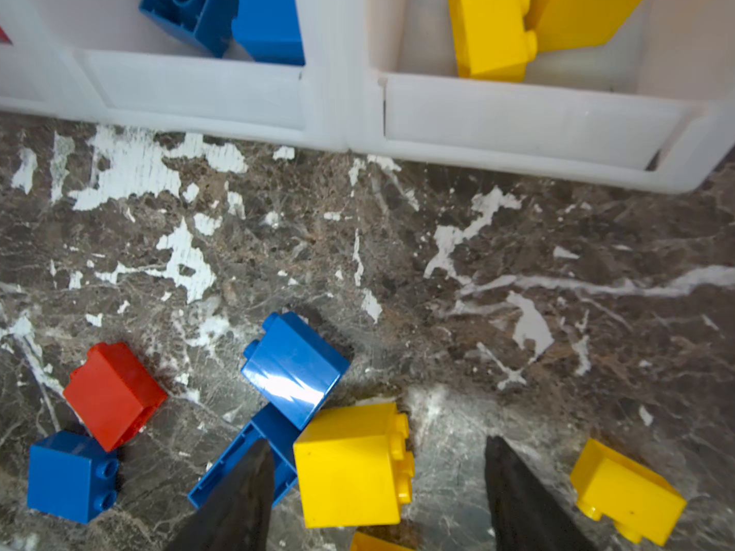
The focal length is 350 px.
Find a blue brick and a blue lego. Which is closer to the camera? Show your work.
Blue brick: at (295, 367), depth ≈ 15.4 cm
Blue lego: at (72, 468), depth ≈ 17.6 cm
Depths: 15.4 < 17.6
Closer: blue brick
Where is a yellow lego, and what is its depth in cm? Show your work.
Location: (353, 459)
Edges: (297, 472), (414, 461)
Span in pixels = √((414 − 297)² + (472 − 461)²) = 118 px
Actual span ≈ 4.8 cm
Depth = focal length × actual span ÷ span in pixels = 350 × 4.8 ÷ 118 = 14.2 cm
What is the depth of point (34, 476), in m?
0.180
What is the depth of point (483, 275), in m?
0.155
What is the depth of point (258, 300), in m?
0.173
